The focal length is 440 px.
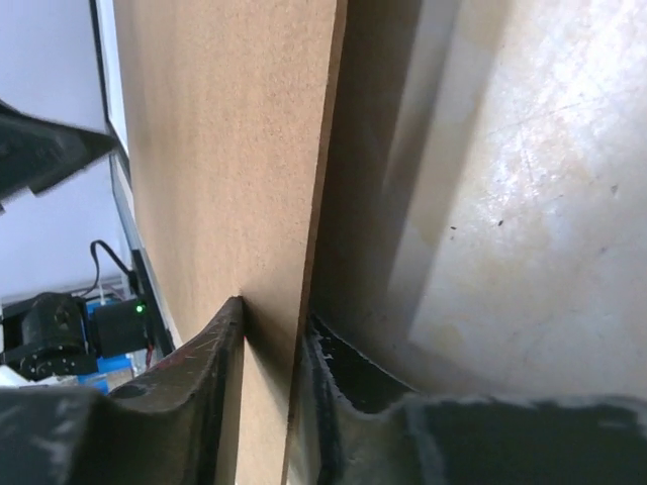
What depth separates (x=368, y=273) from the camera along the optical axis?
0.117m

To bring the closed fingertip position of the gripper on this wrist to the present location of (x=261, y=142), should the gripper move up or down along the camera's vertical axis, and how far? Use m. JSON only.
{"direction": "up", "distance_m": 0.048}

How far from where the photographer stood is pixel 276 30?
98mm

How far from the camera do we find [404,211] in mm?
100

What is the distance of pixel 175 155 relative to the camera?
205mm

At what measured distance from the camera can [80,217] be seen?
0.715m

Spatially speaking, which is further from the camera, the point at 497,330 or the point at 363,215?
the point at 363,215

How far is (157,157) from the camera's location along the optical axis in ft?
0.812

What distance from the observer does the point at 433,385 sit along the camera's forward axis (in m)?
0.103

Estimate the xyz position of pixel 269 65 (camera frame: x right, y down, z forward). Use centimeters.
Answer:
(-1.3, -4.2, 10.4)

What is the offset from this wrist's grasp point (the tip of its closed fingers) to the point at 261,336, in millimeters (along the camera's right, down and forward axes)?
(-2, 8, -12)

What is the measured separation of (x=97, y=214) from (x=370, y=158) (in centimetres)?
74.3

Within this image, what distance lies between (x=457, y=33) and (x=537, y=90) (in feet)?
0.064

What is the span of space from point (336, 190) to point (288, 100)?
0.106 feet

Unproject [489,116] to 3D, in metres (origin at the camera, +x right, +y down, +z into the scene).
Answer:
(0.028, -0.022, 0.078)

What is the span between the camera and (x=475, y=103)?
0.079 metres

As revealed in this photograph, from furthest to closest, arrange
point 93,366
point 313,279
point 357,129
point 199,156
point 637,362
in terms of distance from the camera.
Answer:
point 93,366, point 199,156, point 313,279, point 357,129, point 637,362

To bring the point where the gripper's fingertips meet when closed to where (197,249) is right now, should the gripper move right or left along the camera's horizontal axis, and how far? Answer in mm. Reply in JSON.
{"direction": "left", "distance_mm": 39}

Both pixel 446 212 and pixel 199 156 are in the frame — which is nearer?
pixel 446 212

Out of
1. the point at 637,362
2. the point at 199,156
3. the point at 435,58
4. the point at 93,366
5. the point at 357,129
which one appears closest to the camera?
the point at 637,362

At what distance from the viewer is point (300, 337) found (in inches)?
4.31

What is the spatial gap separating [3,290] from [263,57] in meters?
0.840

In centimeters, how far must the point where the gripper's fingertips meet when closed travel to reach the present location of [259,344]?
1.5

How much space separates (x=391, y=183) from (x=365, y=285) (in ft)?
0.100

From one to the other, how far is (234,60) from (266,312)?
0.074m

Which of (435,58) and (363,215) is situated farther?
(363,215)

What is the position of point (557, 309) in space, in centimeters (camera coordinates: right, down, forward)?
(3.7, 1.1, 7.3)
